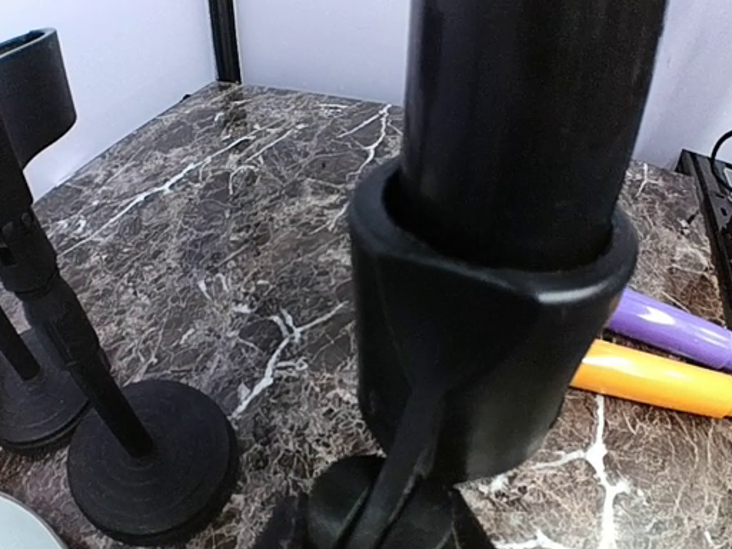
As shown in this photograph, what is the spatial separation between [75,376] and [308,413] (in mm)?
146

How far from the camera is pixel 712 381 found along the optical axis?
266mm

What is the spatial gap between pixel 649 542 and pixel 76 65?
0.719 m

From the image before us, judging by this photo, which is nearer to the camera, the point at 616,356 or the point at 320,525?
the point at 320,525

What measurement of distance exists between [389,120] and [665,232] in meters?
0.352

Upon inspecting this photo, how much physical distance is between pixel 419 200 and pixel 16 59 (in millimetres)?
150

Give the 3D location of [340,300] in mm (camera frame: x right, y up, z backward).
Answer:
(-19, -20, -367)

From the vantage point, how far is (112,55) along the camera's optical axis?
0.542 metres

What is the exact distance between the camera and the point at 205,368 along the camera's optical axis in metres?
0.319

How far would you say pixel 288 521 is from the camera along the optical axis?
8.1 centimetres

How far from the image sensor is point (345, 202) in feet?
1.509

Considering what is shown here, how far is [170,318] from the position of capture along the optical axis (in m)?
0.351

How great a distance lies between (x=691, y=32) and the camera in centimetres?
46.8

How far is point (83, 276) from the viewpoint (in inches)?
15.06

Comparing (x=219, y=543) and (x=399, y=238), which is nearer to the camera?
(x=399, y=238)

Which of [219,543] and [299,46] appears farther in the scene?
[299,46]

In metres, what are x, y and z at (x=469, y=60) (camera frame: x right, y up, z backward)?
(0.011, 0.022, -0.047)

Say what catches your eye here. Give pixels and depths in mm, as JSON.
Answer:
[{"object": "clip", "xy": [486, 323], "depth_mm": 60}]
